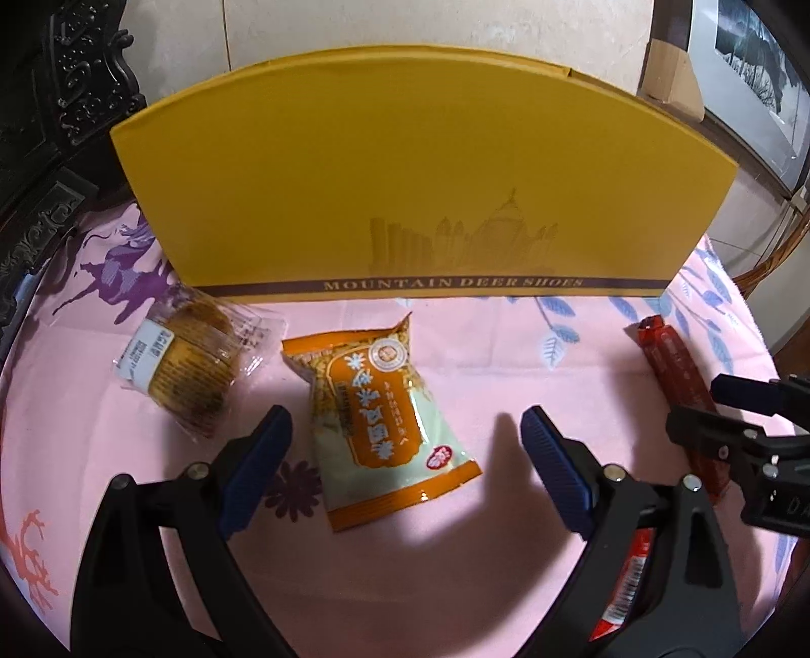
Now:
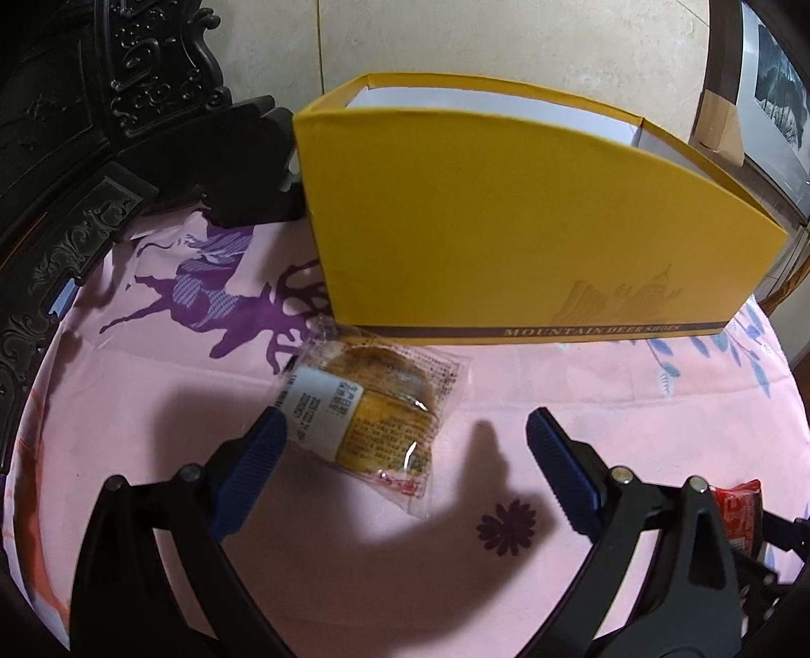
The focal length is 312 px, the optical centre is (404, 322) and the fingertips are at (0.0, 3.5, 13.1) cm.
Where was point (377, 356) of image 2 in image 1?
[191, 309]
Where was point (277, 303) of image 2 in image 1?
[163, 276]
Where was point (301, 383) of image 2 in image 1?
[140, 332]
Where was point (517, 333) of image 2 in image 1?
[338, 286]
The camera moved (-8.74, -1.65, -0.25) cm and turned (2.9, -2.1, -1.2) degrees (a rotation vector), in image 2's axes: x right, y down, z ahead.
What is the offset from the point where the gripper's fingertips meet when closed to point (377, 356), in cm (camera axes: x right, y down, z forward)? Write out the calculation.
Same point in image 1: (191, 309)
Lens distortion: too large to triangulate
Depth by eye ≈ 13.6 cm
Right of the camera = (x - centre x) × depth / focal length = (377 - 404) × 13.6 / 312 = -1.2 cm
Down from the camera = (y - centre y) × depth / focal length = (356 - 322) × 13.6 / 312 = 1.5 cm
Offset = (right, down, depth) - fingertips = (-1.2, 1.5, 13.6) - (0.0, 3.5, 13.1) = (-1.2, -2.0, 0.5) cm
Between the fingers? maybe
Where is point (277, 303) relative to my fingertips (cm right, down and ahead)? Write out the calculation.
Same point in image 1: (163, 276)
Lens distortion: too large to triangulate
Depth by eye ≈ 18.5 cm
Right of the camera ≈ -8.0 cm
Down from the camera ≈ -1.2 cm
Offset = (right, down, depth) - fingertips = (-8.0, -1.2, 18.5) - (0.0, 3.5, 13.1) = (-8.0, -4.7, 5.4) cm
Between the fingers? no
